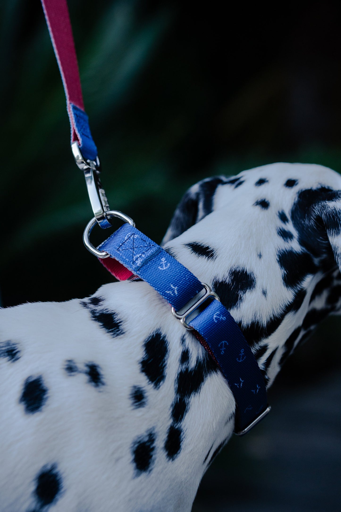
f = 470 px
The real-world distance between the martingale collar near x=196, y=318 and the collar tip hardware near x=254, y=422 is approximately 3.2 inches.
The metal d-ring near x=95, y=222 has a depth from the camera of 13.2 inches.
The metal d-ring near x=95, y=222 and the spot at pixel x=46, y=433 are 5.8 inches apart.
The range from the camera to the martingale collar near x=196, y=318 is 10.5 inches.
The distance from the camera to the spot at pixel x=247, y=216 is 12.2 inches.
The distance between the lens and the collar tip hardware near x=254, y=422 is 11.4 inches.
